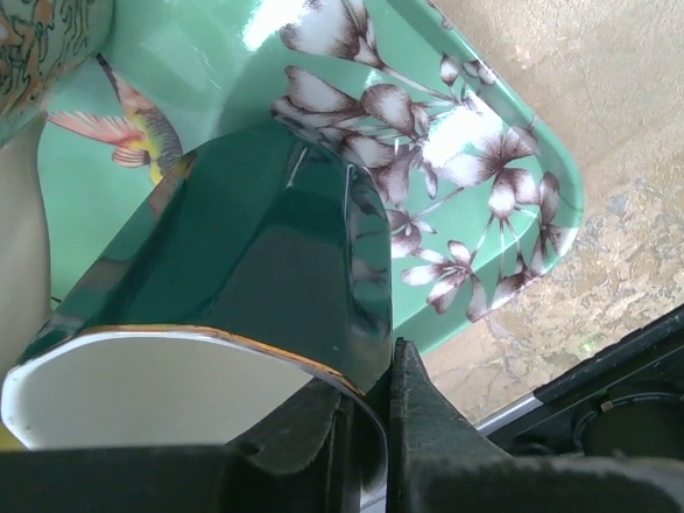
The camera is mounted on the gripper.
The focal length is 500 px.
Tell me the distance from the camera to the dark green mug near column 254, row 247. No need to be exact. About 0.12 m from the camera.
Tell me the distance from the camera to the floral tray near column 464, row 155. No need to be exact. About 0.19 m from the camera.
Tell me the distance from the camera to the spot at column 317, row 350. No need to be exact. About 0.10 m from the camera.
Tell me the distance from the camera to the spot at column 598, row 454. No need to be exact. About 0.25 m from the camera.
Tell me the distance from the camera to the spot at column 565, row 20. No need to be exact. About 0.15 m from the camera.
Tell me the distance from the camera to the spot at column 140, row 244. No need to be exact. About 0.12 m from the camera.
I'd like to know the distance between the dark green mug near column 254, row 247 and the floral tray near column 464, row 155. No need to be exact. Roughly 0.10 m.
In this picture, how far from the camera is the spot at column 448, row 118? No need to be exact. The camera is 0.18 m from the spot at column 448, row 118.
